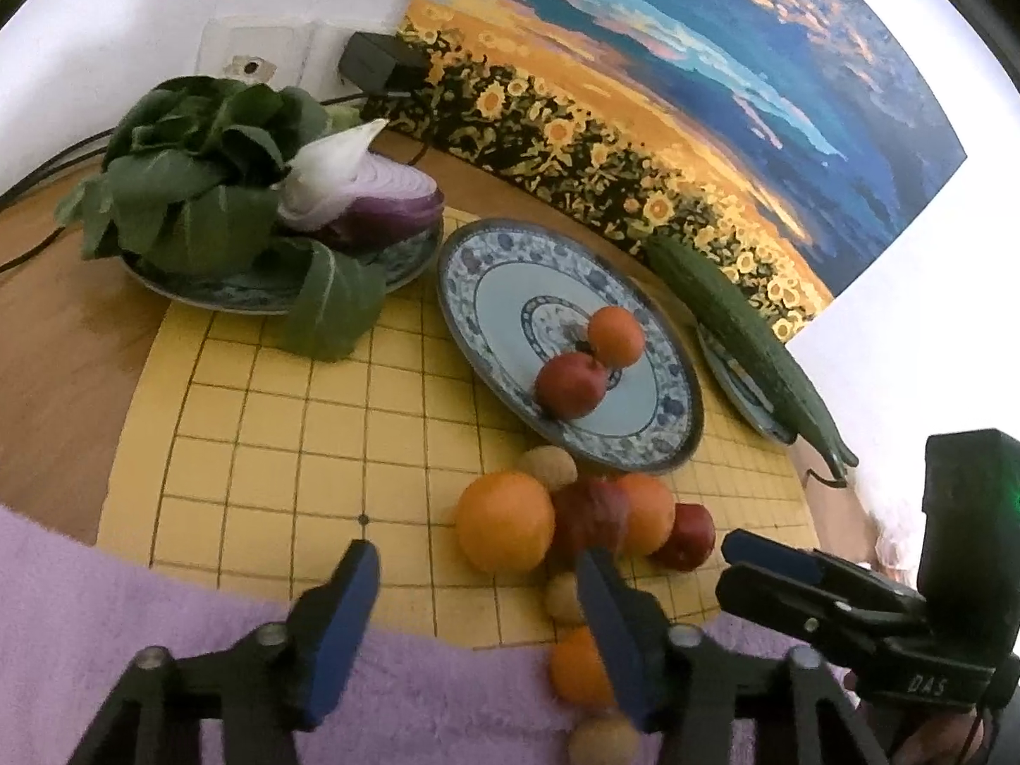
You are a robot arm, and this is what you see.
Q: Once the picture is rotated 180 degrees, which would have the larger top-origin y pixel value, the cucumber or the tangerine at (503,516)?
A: the cucumber
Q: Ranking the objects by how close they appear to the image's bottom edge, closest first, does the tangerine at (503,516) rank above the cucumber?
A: yes
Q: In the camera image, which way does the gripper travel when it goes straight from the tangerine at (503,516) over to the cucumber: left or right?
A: right
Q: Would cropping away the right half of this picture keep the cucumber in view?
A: no
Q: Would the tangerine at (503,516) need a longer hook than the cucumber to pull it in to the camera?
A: no
